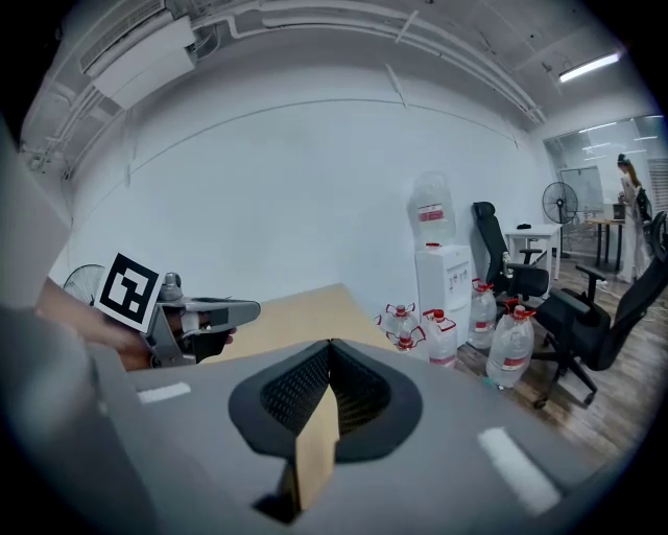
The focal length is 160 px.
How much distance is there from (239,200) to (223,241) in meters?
0.303

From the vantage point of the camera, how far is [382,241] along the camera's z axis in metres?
1.102

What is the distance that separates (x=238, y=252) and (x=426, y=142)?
5.813 feet

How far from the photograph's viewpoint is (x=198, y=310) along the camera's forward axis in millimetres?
139

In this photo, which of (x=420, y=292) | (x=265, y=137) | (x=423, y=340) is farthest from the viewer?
(x=420, y=292)

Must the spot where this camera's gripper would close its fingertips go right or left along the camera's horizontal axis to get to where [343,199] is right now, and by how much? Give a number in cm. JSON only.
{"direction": "right", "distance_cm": 11.3}

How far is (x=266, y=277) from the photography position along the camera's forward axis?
1.025 m

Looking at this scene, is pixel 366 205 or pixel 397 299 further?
pixel 397 299

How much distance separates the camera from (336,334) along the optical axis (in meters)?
0.516

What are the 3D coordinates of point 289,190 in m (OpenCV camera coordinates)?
(-0.258, -0.487, 0.981)

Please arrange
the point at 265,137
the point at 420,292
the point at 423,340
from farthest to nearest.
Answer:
the point at 420,292 > the point at 265,137 > the point at 423,340

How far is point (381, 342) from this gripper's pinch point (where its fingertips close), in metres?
0.399

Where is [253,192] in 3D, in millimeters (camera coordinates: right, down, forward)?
(-505, -477, 950)

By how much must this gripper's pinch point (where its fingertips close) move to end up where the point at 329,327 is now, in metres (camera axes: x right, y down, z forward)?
(0.010, 0.189, 0.469)

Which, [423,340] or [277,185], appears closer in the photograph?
[423,340]

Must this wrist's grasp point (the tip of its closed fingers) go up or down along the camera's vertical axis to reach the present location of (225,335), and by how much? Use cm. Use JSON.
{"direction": "down", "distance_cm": 4.9}

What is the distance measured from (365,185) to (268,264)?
0.872 metres

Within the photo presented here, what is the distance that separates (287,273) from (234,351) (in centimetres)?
60.6

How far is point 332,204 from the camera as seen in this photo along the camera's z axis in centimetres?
102.7

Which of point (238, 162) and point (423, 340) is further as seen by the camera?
point (238, 162)

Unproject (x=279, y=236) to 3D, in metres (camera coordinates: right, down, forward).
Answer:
(-0.324, -0.179, 1.007)

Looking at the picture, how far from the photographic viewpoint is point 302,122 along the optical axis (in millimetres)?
924

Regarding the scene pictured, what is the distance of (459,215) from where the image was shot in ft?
3.845

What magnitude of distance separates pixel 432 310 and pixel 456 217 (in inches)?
35.42

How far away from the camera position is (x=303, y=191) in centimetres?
99.3

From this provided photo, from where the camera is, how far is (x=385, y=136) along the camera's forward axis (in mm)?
1010

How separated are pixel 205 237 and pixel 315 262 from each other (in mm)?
807
